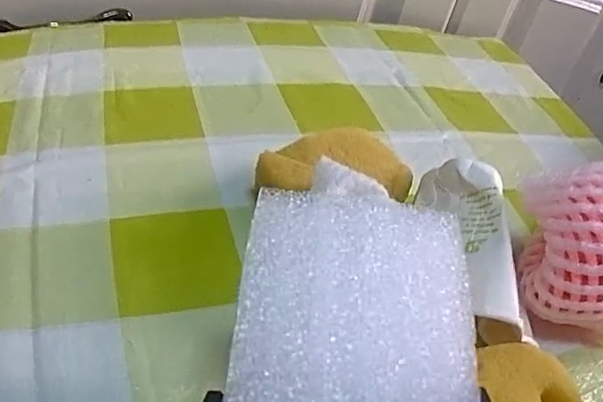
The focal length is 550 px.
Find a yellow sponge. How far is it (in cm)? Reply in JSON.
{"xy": [287, 167], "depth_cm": 24.6}
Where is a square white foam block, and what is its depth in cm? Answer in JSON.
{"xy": [351, 384], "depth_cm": 10.4}
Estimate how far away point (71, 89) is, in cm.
29.8
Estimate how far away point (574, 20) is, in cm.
54.6
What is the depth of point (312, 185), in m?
0.227
